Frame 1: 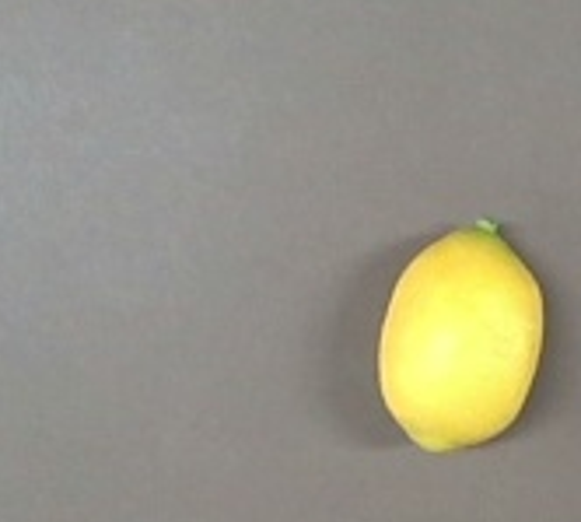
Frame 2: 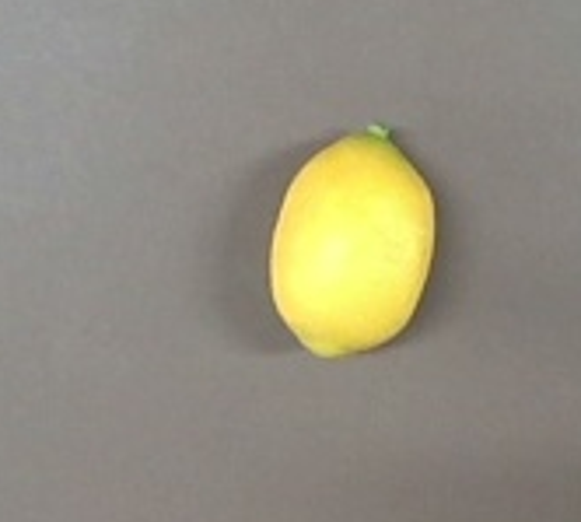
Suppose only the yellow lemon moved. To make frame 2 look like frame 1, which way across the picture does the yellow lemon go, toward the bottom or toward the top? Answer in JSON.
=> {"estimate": "toward the bottom"}
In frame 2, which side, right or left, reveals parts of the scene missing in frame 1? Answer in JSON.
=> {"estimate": "right"}
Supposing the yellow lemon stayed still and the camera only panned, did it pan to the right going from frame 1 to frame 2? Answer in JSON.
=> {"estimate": "yes"}
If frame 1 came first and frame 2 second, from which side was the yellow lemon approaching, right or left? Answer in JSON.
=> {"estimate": "right"}
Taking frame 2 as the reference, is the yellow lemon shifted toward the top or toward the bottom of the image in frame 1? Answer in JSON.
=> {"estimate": "toward the bottom"}
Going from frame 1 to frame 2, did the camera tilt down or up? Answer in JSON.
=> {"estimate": "down"}
